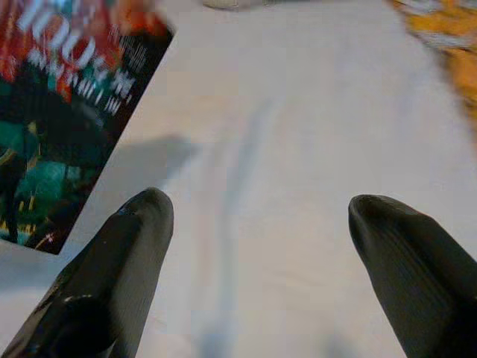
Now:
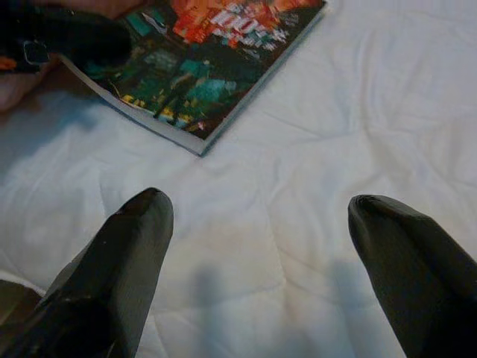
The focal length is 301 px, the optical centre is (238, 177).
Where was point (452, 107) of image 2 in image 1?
hidden
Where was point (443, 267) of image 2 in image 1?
on the gripper
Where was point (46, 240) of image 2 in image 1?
out of view
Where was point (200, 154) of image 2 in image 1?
out of view
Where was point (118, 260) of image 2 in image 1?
on the gripper
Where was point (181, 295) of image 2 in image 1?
out of view
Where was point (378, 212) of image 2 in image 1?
on the gripper
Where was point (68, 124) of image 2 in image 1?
out of view
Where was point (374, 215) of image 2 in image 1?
on the gripper
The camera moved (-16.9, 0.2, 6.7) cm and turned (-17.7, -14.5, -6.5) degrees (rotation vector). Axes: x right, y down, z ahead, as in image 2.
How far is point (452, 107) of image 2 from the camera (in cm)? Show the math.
In image 1: hidden, so can't triangulate
Depth ≈ 20.8 cm
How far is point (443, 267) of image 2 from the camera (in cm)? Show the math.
In image 1: it moves with the camera, so can't triangulate
Depth ≈ 6.2 cm
